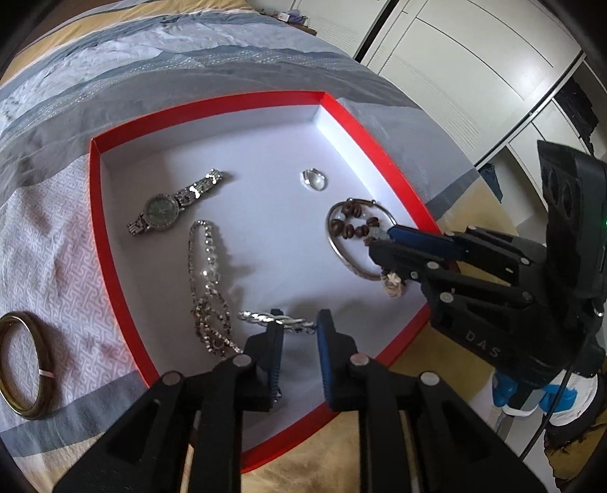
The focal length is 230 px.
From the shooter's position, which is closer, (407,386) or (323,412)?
(407,386)

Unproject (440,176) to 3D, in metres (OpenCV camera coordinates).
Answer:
(0.203, -0.114, 0.280)

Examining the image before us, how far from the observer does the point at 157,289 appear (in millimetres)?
112

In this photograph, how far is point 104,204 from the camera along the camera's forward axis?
103mm

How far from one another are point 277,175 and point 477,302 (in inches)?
6.15

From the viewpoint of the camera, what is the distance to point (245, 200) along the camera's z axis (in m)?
0.154

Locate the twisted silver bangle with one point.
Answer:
[262,317]

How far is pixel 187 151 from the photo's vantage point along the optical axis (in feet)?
0.495

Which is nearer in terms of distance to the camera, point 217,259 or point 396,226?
point 217,259

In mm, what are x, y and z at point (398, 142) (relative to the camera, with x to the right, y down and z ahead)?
(134, -154, 271)

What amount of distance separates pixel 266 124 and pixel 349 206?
0.104m

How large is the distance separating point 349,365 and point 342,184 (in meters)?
0.153

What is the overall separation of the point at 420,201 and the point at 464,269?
105 millimetres

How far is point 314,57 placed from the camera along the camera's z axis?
1.223 feet

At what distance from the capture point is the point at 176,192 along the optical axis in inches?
5.35

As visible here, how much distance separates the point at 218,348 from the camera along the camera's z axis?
0.112 m

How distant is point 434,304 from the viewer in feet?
0.321
